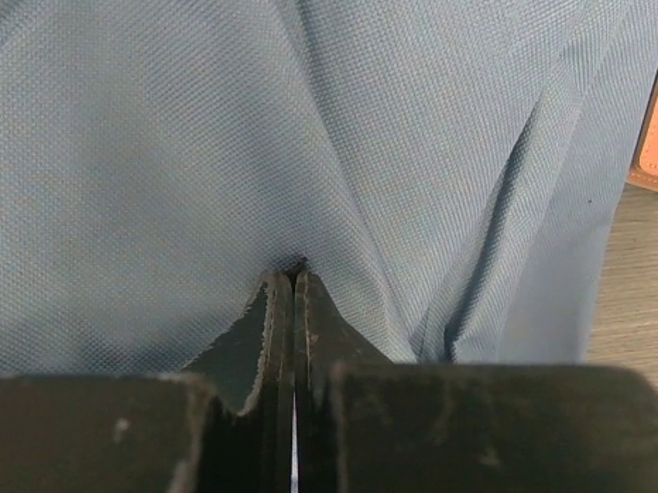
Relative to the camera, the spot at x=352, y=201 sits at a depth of 14.8 cm.
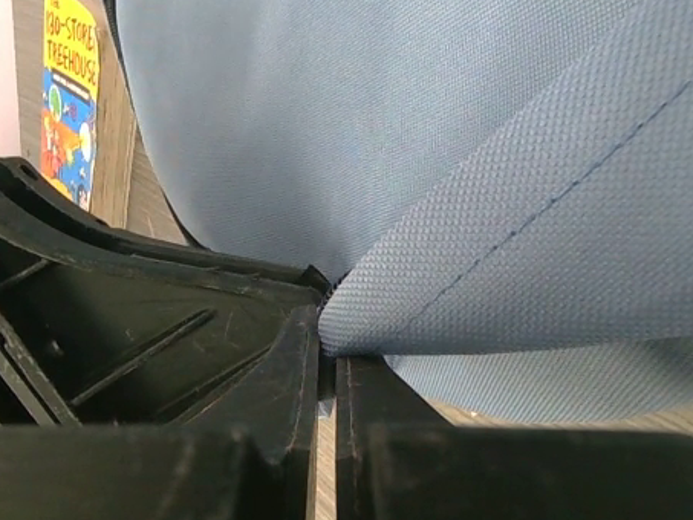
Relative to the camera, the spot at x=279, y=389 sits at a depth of 9.5 cm.
